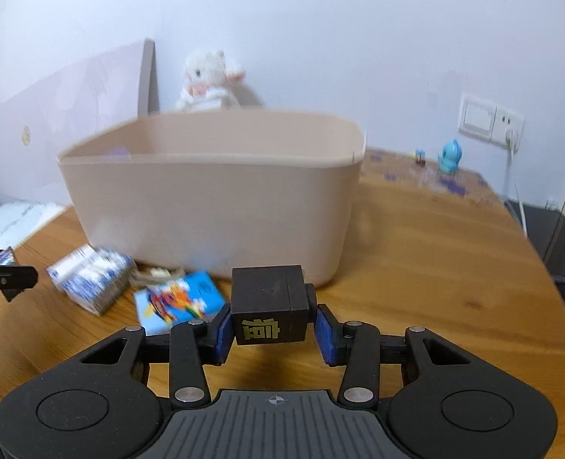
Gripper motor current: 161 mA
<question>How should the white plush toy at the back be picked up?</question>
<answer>Gently, around its soft body</answer>
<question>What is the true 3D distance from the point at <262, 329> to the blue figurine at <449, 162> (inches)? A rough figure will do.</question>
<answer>23 inches.</answer>
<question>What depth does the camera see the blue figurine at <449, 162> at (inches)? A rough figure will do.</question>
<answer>21 inches.</answer>
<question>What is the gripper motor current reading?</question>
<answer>161 mA</answer>
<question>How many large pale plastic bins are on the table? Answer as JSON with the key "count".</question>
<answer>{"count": 1}</answer>
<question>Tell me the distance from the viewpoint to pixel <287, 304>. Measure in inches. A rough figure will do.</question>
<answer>5 inches.</answer>
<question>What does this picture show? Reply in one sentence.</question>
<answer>A black gripper holds a small dark cube above a wooden table, with a large pale bin, some small packets and a few little figures behind it.</answer>
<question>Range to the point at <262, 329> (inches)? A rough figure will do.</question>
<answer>5 inches.</answer>
